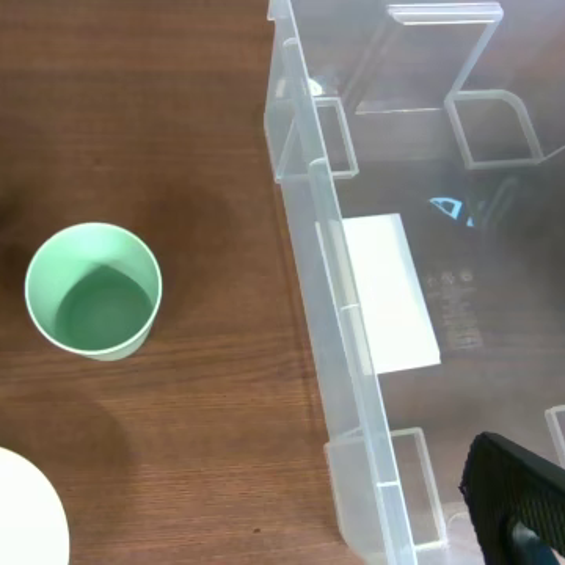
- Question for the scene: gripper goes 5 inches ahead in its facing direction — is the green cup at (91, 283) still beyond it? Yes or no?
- Yes
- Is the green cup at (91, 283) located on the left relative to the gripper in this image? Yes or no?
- Yes
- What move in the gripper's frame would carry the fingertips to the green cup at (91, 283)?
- Left by 3.7 inches, down by 3.4 inches, forward by 9.9 inches
